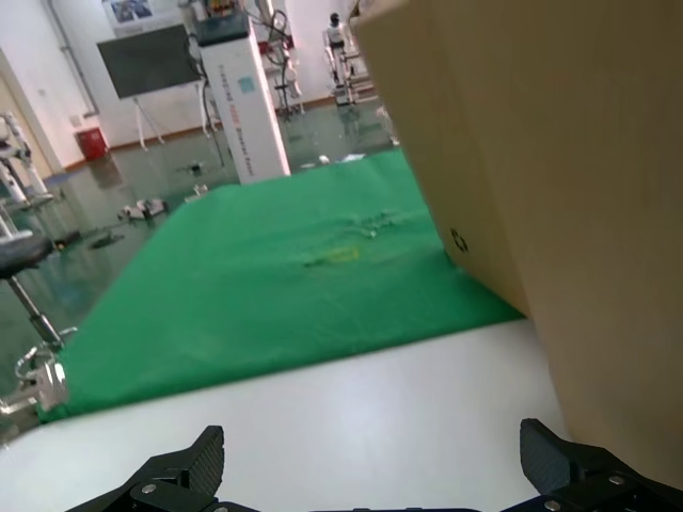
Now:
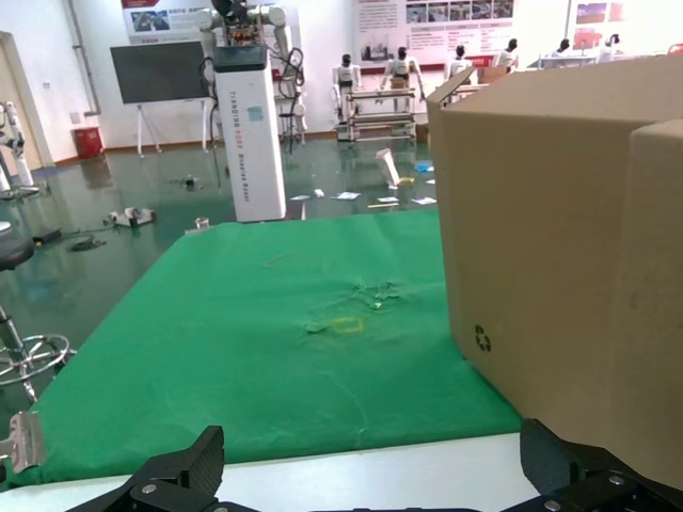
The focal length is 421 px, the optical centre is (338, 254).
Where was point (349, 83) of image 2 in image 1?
[341, 44]
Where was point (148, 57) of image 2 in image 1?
[136, 47]
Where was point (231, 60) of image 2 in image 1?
[213, 32]
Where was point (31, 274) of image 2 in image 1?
[60, 278]
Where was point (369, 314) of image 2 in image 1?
[364, 242]
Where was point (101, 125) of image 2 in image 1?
[102, 124]
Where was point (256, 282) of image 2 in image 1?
[255, 231]
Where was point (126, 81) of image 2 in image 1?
[118, 76]
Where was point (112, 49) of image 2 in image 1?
[99, 45]
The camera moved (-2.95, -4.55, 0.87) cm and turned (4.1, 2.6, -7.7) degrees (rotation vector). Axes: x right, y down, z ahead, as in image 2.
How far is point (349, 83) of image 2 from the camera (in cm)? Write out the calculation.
In image 1: (341, 44)
Lens distortion: small
With the camera's turn undone = (341, 44) rotated by (-4.1, -2.6, 7.7) degrees = (347, 81)
Disparity in x = 347 - 349 = -2 px, too small to triangulate
Depth by eye: about 537.6 cm
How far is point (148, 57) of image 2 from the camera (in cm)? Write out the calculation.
In image 1: (136, 47)
Lens distortion: small
With the camera's turn undone = (136, 47) rotated by (-4.1, -2.6, 7.7) degrees = (147, 53)
Disparity in y = 53 - 57 = -4 px, too small to triangulate
Depth by eye: about 519.4 cm
